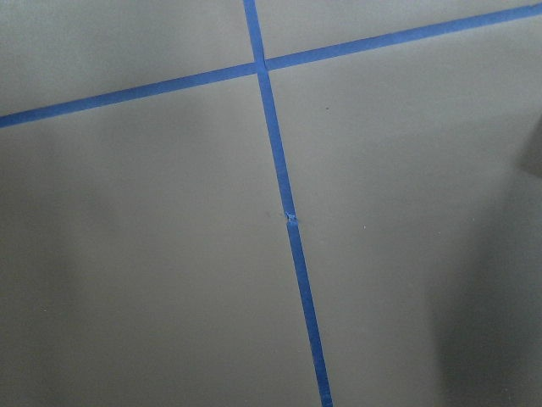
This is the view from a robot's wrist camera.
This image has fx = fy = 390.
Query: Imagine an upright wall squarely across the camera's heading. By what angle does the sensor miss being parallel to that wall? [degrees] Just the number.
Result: 86
